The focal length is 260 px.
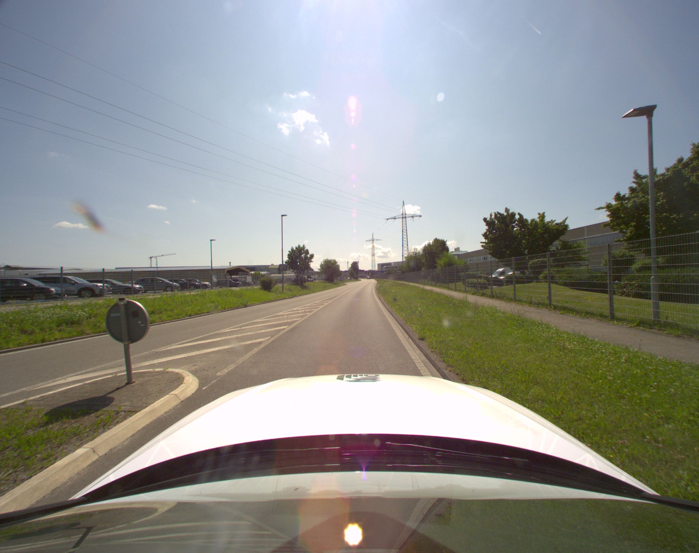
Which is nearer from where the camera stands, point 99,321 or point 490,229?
point 99,321

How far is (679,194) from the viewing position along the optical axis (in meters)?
14.4

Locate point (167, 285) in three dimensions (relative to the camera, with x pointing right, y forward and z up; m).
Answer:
(-20.06, 28.04, -1.12)

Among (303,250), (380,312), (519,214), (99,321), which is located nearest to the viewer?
(99,321)

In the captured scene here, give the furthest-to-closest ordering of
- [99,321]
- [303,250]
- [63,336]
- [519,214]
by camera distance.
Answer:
1. [303,250]
2. [519,214]
3. [99,321]
4. [63,336]

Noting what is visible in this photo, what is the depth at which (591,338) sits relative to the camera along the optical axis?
4923 millimetres

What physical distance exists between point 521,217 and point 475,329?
84.6ft

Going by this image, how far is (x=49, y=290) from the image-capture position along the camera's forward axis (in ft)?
52.6

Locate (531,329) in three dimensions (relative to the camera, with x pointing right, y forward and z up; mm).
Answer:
(4050, 5966, -1230)

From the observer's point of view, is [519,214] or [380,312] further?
[519,214]

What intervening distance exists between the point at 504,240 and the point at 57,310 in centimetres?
3225

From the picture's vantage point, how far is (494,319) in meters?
7.45

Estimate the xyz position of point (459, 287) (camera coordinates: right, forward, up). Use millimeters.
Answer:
(8319, 20698, -986)

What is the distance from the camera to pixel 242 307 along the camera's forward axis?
14.7 metres

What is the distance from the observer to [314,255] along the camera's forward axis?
139ft

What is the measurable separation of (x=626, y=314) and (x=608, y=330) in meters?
1.87

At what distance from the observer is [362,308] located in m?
13.0

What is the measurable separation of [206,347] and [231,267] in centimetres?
6196

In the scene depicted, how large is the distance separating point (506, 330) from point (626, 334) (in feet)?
7.85

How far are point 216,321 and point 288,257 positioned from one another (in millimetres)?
33926

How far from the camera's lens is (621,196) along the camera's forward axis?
16646 millimetres

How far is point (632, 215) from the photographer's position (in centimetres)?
1608

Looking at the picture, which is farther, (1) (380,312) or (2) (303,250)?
(2) (303,250)
